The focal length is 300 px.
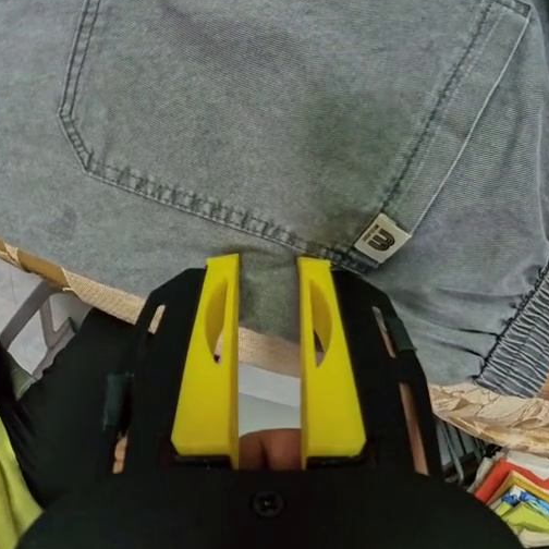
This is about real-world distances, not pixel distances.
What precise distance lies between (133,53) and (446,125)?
0.15m

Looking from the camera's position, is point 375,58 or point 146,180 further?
point 146,180

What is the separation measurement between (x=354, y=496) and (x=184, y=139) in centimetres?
15.0

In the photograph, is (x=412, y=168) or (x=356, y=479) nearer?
(x=356, y=479)

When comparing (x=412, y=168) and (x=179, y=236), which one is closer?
(x=412, y=168)

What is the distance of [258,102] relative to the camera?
123 millimetres

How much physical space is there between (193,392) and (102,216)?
12.9 cm

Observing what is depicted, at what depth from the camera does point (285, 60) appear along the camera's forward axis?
11.2 centimetres

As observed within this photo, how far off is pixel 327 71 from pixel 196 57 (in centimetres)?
5.9

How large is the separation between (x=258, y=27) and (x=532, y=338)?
0.711ft

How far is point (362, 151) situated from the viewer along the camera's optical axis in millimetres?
123

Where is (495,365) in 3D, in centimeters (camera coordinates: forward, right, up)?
(14.4, 12.8, -5.3)

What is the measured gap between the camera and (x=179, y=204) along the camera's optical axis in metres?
0.15

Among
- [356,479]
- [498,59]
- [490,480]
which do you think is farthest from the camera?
[490,480]

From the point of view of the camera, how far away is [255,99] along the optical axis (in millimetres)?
122

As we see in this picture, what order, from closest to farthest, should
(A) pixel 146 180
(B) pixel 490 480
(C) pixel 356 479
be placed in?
(C) pixel 356 479 → (A) pixel 146 180 → (B) pixel 490 480

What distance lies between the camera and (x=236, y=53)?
0.11m

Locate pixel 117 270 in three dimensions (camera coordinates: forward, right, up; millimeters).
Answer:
(161, -91, 2)

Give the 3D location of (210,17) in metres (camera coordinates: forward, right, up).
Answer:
(0.103, -0.028, 0.113)

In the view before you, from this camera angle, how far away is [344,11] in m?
0.10

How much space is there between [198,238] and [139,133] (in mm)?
63

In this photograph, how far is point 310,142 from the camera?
0.13 meters

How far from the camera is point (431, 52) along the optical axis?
0.324 feet
